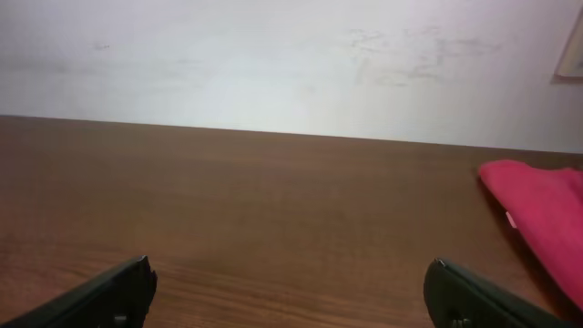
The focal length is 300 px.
### Which one is closer to the lens, the white wall seen at (273, 64) or the spot at (223, 194), in this image? Answer in JSON.
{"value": "spot at (223, 194)"}

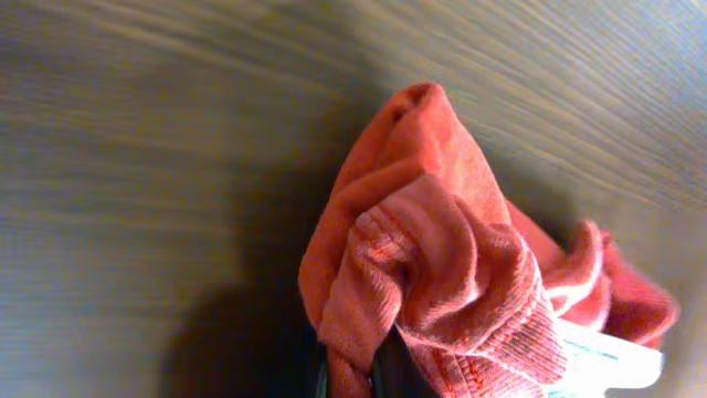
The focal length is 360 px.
### Which one is closer to the lens, the T-shirt seen at (441, 253) or the spot at (654, 205), in this image? Answer in JSON.
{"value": "T-shirt seen at (441, 253)"}

